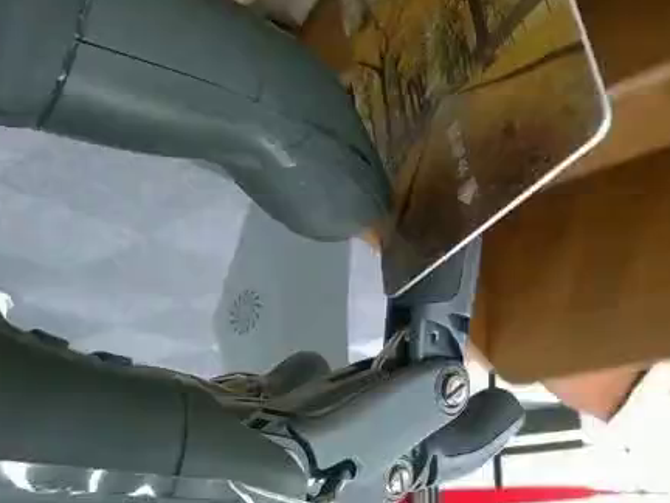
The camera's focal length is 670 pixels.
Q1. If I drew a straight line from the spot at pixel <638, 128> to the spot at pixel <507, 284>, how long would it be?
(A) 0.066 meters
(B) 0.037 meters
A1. A

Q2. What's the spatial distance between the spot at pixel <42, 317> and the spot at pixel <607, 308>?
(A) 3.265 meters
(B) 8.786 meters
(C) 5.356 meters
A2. A

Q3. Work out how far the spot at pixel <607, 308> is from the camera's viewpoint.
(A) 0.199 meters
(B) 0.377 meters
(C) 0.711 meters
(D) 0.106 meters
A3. A

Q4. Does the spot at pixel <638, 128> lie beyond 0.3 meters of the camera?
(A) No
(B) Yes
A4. A

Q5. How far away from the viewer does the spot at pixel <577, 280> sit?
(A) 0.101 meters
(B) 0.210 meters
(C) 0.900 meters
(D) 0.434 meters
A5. B

